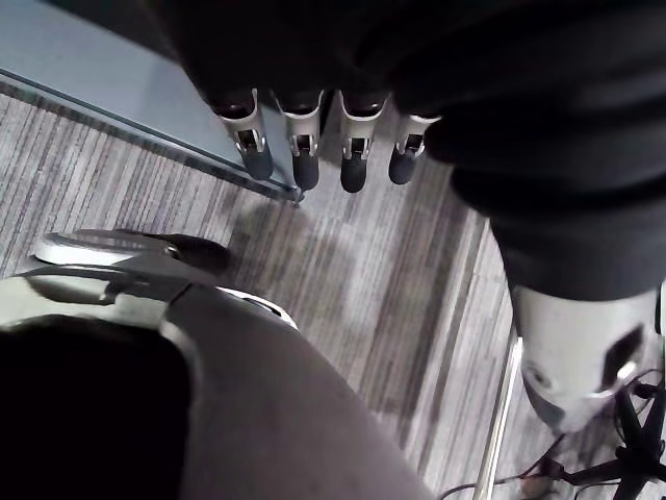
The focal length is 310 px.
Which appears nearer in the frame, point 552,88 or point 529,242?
point 552,88

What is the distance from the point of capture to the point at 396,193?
0.70 m

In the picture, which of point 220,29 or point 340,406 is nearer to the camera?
point 220,29

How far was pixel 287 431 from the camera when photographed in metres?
0.09

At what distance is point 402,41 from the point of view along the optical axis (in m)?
0.06

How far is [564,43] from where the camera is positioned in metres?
0.05

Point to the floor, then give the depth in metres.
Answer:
(396, 292), 0.704 metres

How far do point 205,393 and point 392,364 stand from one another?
65.6 centimetres

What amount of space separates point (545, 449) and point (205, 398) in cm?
109.9

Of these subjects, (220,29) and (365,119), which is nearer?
(220,29)

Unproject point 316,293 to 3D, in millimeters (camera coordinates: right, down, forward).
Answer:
(-52, 68, 639)

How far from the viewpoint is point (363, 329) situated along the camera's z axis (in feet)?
2.23

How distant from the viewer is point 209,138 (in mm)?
425

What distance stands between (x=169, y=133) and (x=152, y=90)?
0.06 m

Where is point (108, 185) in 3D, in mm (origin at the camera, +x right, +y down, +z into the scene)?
(-375, -118, 511)

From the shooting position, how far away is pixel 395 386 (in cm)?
71.1

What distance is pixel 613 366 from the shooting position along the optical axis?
10.3 centimetres

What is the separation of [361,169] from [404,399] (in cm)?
67.2
